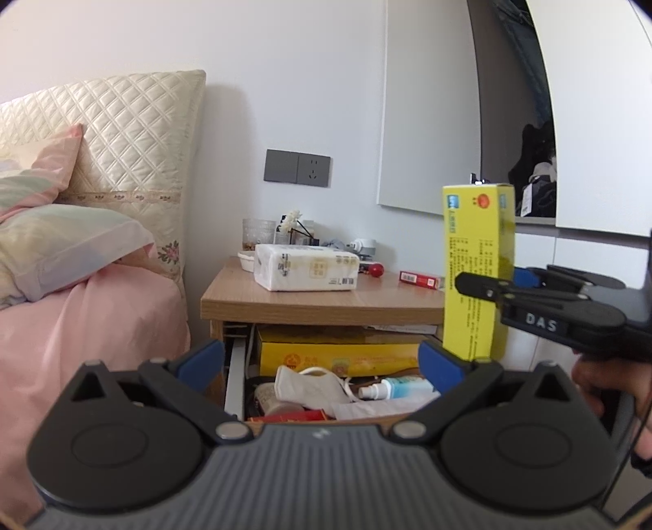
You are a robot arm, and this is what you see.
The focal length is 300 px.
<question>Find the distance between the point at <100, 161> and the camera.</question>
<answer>The distance from the camera to the point at <100, 161> is 51.6 cm.</answer>
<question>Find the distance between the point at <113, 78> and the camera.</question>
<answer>The distance from the camera to the point at <113, 78> is 50.7 cm.</answer>
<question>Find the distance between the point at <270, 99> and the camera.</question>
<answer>The distance from the camera to the point at <270, 99> is 70.9 cm.</answer>
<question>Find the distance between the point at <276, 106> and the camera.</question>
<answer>The distance from the camera to the point at <276, 106> is 71.6 cm.</answer>
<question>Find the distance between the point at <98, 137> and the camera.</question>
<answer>The distance from the camera to the point at <98, 137> is 50.6 cm.</answer>
